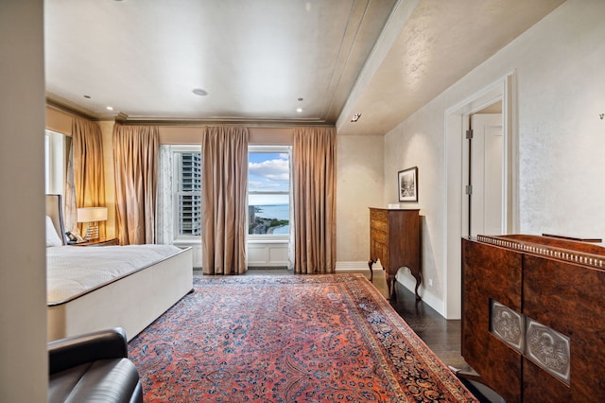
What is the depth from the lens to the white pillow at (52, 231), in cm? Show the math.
Edge pixels: (48, 215), (49, 247)
Physical size parallel to the image plane ≈ 38.0 cm
Size in the image = √((49 - 48)² + (247 - 215)²) = 32 px
Focal length ≈ 250 px
Depth = focal length × physical size / size in the image = 250 × 38.0 / 32 = 296.9 cm
